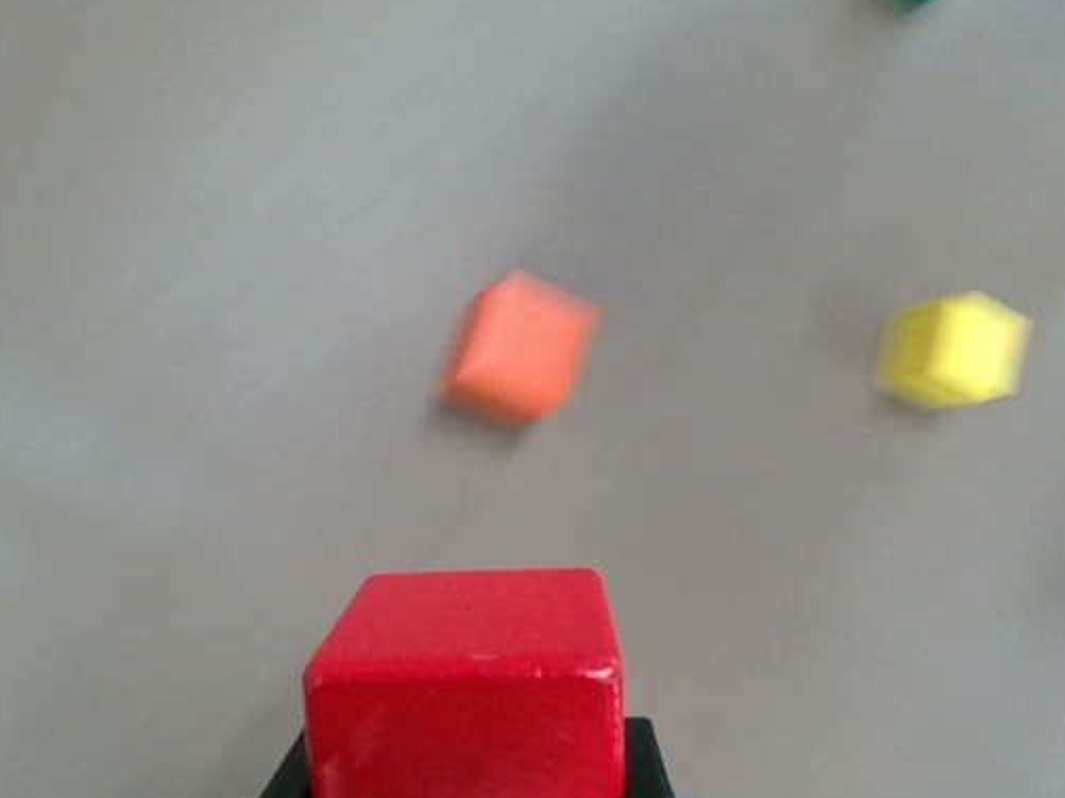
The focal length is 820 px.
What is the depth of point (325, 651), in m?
0.130
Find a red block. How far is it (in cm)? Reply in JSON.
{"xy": [461, 689], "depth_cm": 12.4}
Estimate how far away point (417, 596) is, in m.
0.155
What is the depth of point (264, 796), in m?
0.130
